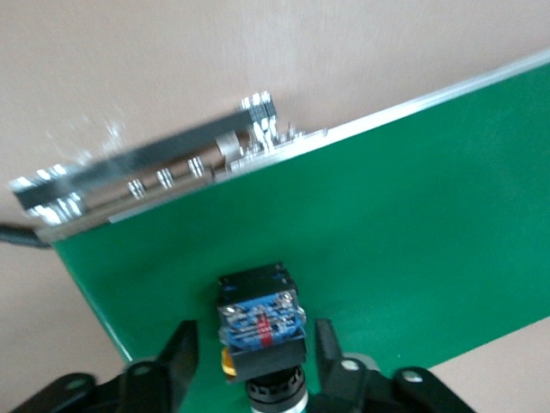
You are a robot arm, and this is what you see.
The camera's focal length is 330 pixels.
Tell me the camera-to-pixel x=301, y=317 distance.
0.149 m
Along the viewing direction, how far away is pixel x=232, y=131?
0.168 m
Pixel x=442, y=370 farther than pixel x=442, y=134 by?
0.135 m
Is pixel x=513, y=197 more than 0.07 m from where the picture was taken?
yes
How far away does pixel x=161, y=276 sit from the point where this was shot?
0.156 m
